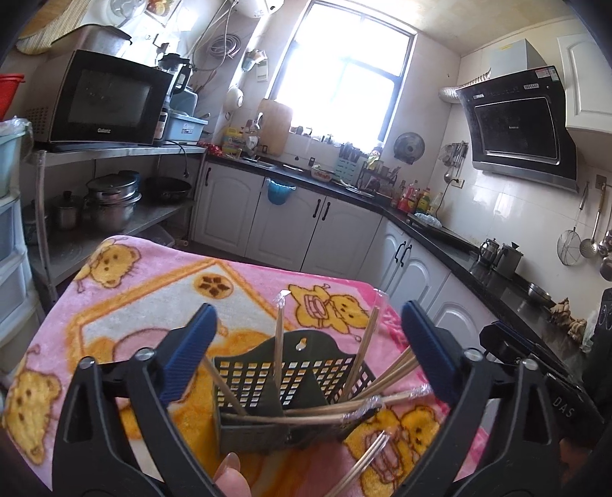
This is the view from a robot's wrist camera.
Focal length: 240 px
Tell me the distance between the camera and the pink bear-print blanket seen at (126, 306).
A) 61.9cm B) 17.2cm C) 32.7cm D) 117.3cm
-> C)
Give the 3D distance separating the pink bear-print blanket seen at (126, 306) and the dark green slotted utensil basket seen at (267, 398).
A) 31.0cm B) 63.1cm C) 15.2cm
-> A)
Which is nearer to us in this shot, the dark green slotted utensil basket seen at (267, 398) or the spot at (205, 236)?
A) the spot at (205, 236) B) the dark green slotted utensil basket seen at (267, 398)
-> B)
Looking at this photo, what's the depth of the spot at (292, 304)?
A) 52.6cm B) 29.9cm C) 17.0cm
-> A)
